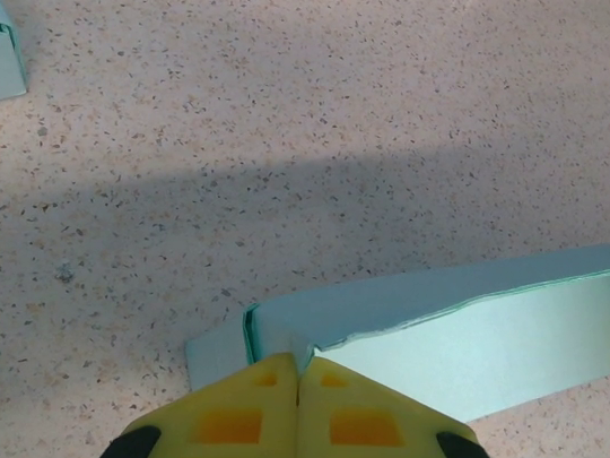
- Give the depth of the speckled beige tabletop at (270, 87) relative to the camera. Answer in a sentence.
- The speckled beige tabletop at (270, 87) appears at a camera distance of 266 millimeters.
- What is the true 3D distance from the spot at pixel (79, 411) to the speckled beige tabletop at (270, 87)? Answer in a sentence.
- In the real scene, the spot at pixel (79, 411) and the speckled beige tabletop at (270, 87) are separated by 197 millimeters, point to point.
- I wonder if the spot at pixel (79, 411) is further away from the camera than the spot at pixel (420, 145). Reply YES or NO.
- NO
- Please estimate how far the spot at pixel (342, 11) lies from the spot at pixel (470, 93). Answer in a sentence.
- A straight line from the spot at pixel (342, 11) to the spot at pixel (470, 93) would be 113 millimeters long.
